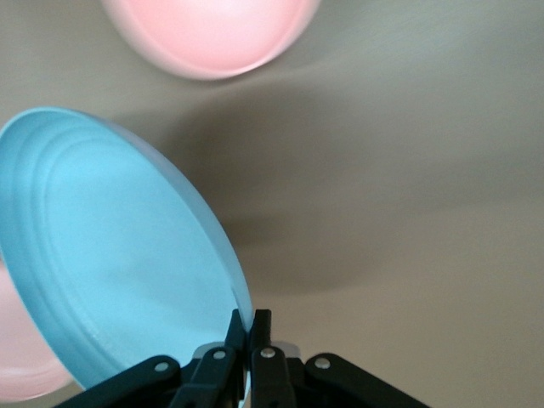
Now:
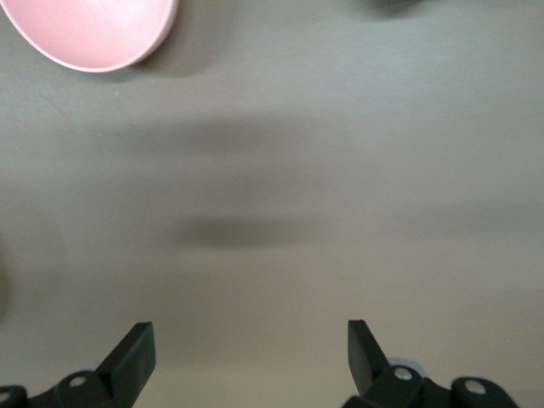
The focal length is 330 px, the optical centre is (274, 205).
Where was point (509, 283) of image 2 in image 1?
out of view
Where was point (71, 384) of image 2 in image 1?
on the gripper
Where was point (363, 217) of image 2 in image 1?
[519, 193]
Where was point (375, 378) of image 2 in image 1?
on the gripper
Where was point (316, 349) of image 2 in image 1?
[461, 340]
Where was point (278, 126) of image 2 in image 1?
[420, 104]
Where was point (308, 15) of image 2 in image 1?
out of view
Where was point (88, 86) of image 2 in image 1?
[200, 90]
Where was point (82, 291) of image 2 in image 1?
hidden
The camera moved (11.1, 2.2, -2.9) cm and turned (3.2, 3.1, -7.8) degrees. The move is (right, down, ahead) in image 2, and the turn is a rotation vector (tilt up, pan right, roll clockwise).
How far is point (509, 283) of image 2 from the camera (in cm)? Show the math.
Same point in image 1: out of view, so can't triangulate
Estimated depth ≈ 34.0 cm
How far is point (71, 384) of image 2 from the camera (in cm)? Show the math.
Same point in image 1: it moves with the camera, so can't triangulate
Estimated depth ≈ 10.0 cm
